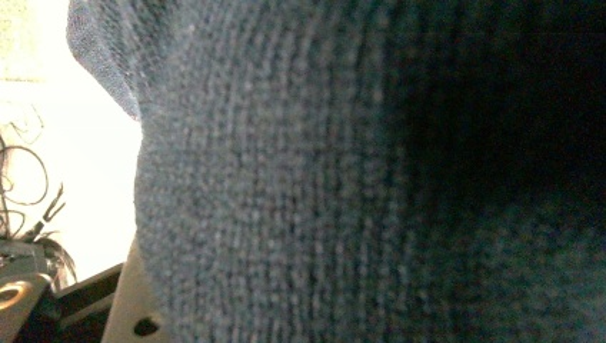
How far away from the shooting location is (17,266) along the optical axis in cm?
119.4

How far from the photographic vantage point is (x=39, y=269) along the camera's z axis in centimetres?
121.1

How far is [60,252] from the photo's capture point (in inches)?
50.03

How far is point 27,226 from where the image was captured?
126.1cm

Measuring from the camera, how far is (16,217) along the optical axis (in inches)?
50.37

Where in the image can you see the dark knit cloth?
(322, 177)

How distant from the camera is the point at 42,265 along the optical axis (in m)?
1.22

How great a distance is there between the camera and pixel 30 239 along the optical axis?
1.26 m
